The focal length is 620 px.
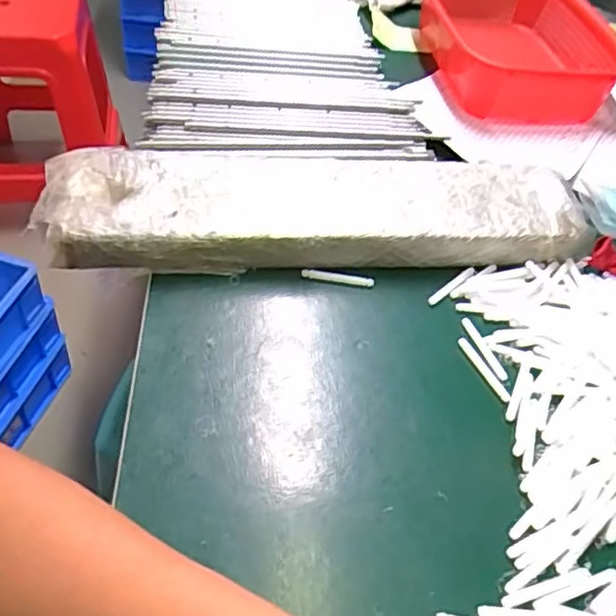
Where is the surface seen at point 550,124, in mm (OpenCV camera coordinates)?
(277, -210, 703)

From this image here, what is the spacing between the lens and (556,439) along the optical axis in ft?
1.38

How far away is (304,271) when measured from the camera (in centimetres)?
50.0

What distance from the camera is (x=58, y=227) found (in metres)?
0.45

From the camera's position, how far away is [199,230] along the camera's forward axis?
478 millimetres

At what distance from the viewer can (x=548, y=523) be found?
0.38 m

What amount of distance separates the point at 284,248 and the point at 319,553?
0.23 meters

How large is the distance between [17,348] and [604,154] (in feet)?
3.13

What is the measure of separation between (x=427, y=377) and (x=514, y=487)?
9.8 centimetres

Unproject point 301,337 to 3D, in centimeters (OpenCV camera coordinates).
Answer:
(-0.5, 2.2, 46.4)

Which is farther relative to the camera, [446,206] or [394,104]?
[394,104]

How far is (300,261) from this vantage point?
1.640ft

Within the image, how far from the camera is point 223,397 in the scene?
422 millimetres

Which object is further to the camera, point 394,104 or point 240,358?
point 394,104

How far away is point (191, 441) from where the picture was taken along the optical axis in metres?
0.40

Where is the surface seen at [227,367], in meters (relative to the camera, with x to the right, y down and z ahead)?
(-0.057, 0.042, 0.438)

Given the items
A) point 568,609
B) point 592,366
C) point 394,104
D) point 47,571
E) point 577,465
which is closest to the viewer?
point 47,571

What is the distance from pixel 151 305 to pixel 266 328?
0.09m

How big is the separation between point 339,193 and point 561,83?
1.042 feet

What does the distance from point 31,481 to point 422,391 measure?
26.3cm

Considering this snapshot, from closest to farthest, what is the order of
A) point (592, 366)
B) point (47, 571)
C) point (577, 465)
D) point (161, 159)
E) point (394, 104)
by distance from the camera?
point (47, 571), point (577, 465), point (592, 366), point (161, 159), point (394, 104)

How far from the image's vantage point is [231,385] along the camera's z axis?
42.8 centimetres
